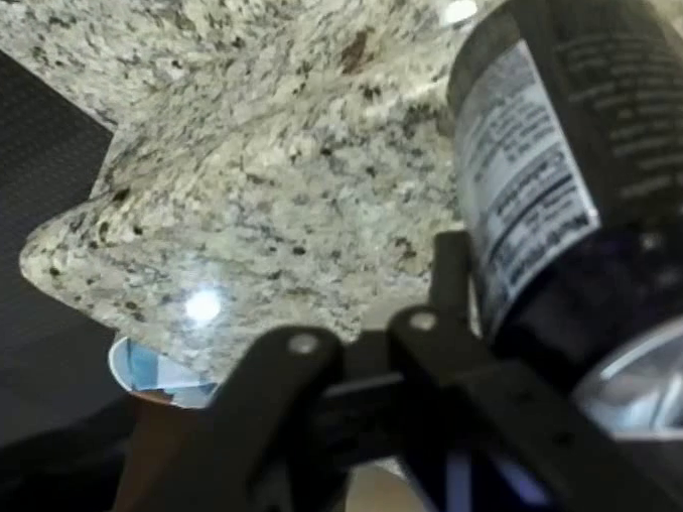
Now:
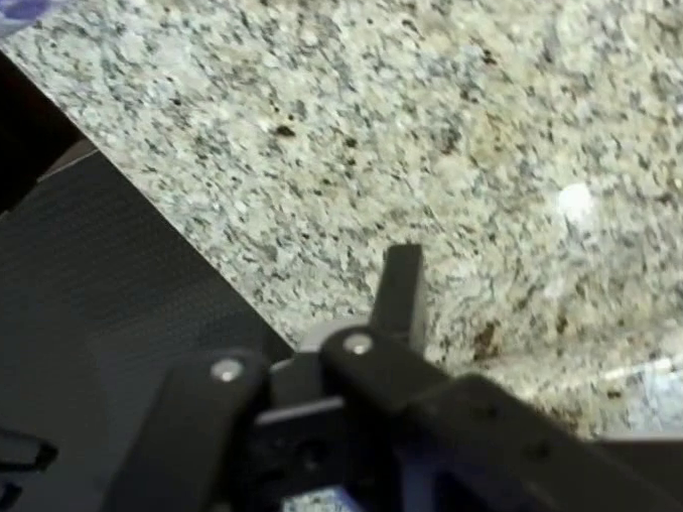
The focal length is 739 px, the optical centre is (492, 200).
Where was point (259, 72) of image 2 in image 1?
out of view
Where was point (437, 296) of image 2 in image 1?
[289, 23]
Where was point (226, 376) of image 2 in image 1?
on the gripper
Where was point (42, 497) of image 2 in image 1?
out of view
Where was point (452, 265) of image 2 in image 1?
out of view
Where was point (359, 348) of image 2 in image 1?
on the gripper
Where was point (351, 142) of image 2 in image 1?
out of view
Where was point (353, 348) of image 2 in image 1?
on the gripper
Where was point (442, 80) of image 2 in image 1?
out of view
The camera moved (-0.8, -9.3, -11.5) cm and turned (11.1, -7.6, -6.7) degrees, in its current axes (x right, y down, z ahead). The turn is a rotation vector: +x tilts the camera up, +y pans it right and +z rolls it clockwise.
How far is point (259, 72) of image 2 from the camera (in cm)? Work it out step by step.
In image 1: out of view, so can't triangulate
Estimated depth ≈ 43.5 cm
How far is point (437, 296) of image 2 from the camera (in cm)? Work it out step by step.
In image 1: (289, 23)
Lens distortion: small
Corrected for the turn = (289, 23) rotated by (-11.1, 7.6, 6.7) degrees = (408, 156)
Disparity in y = 156 − 296 = -140 px
Pixels from centre = 156 − 200 = -44 px
Depth = (focal length × move down − pixels from centre × move ahead) ÷ disparity = (739 × (-9.3) − (-44) × (-11.5)) ÷ (-140) = (-6872.7 − 506) ÷ (-140) = -7378.7 ÷ (-140) = 52.7 cm
